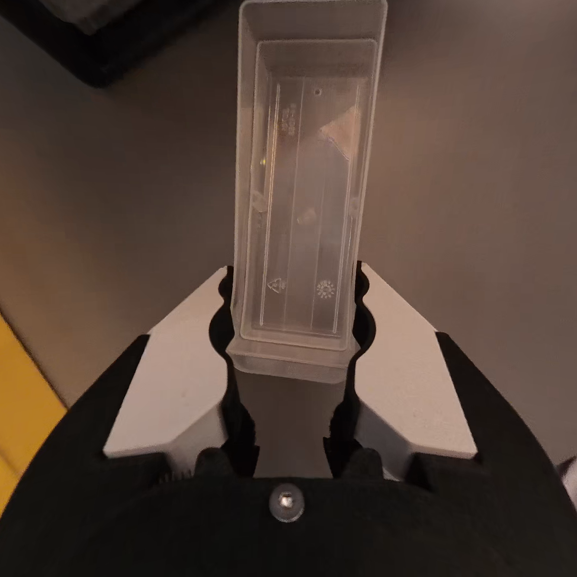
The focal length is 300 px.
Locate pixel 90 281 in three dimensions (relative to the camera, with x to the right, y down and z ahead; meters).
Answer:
(-0.127, -0.004, 0.198)

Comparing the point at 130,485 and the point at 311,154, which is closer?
the point at 130,485

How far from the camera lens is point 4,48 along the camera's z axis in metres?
0.182

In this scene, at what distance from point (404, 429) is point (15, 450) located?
20.6cm

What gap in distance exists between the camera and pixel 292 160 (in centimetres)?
15.3

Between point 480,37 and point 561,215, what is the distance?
11.8cm

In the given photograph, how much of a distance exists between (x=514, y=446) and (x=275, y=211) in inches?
5.21

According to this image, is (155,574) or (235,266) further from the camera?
(235,266)

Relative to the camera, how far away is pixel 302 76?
14.7 centimetres

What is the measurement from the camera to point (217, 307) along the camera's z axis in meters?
0.104

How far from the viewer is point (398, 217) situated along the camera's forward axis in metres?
0.189

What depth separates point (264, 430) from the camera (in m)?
0.208

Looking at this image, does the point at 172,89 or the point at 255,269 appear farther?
the point at 172,89

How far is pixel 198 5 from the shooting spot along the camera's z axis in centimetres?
16.3

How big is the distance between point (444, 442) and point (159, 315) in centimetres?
18.2

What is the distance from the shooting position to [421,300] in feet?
0.639

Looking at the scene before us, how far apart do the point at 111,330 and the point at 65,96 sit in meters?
0.144

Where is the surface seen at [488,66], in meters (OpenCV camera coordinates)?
(0.119, -0.132, 0.177)

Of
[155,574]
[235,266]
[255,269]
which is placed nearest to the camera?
[155,574]

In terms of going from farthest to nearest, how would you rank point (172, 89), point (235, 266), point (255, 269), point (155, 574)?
point (172, 89) > point (255, 269) > point (235, 266) > point (155, 574)

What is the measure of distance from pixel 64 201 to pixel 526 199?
0.290 metres

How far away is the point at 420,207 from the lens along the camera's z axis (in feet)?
0.617

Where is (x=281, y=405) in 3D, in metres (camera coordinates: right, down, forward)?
(-0.004, 0.081, 0.205)
